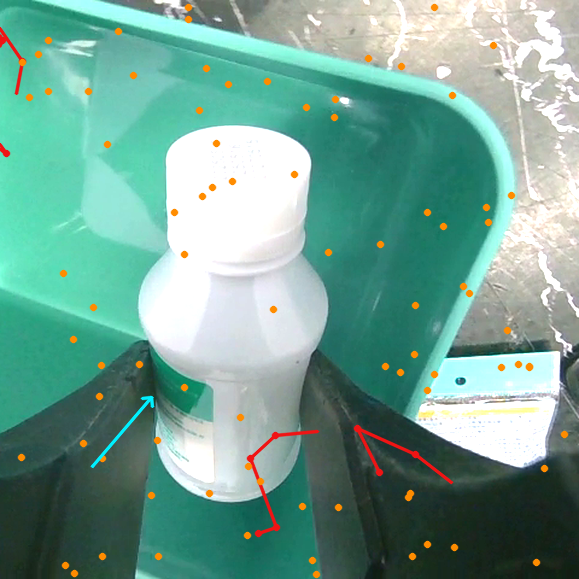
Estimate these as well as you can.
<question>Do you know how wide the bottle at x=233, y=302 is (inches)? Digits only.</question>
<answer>1.6</answer>
